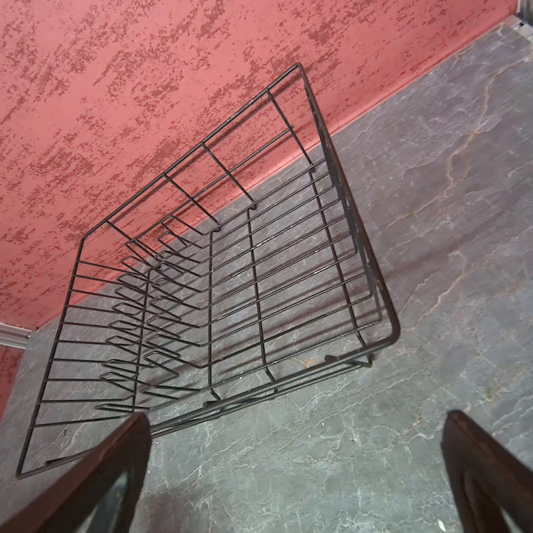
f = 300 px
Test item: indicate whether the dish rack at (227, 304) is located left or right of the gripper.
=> Left
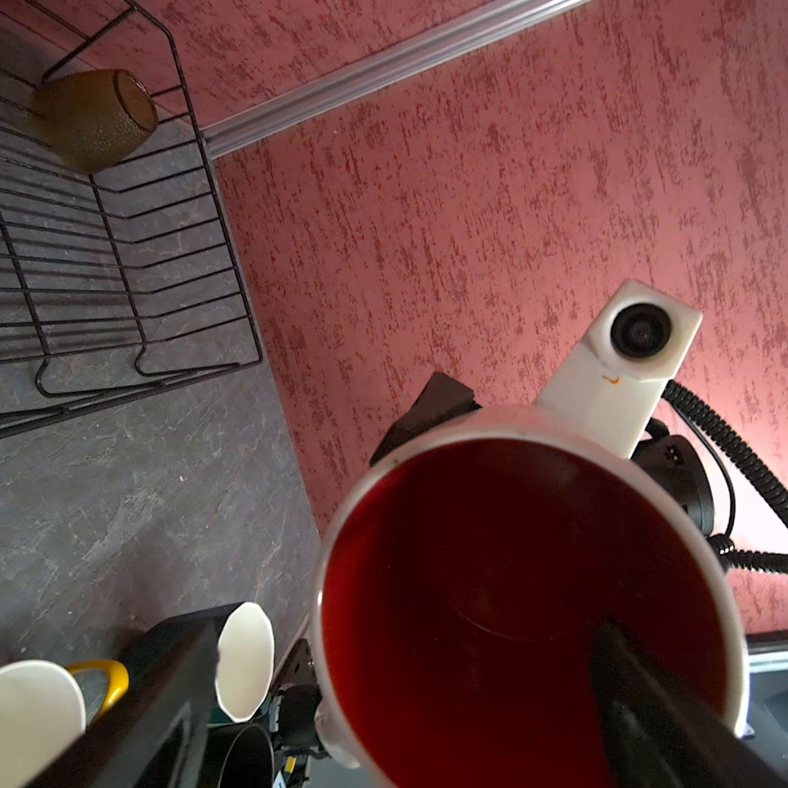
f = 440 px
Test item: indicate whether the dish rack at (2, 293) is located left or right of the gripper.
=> Left
